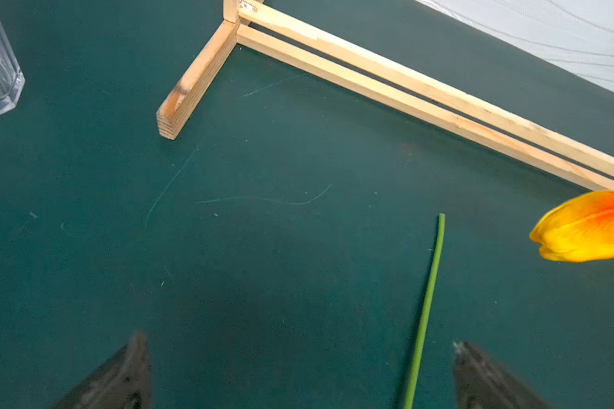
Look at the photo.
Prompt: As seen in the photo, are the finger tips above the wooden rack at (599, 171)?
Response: no

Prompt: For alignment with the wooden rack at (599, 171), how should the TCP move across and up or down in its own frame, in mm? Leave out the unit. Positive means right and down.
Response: (306, 44)

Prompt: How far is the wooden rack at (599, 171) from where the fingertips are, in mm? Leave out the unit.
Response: 384

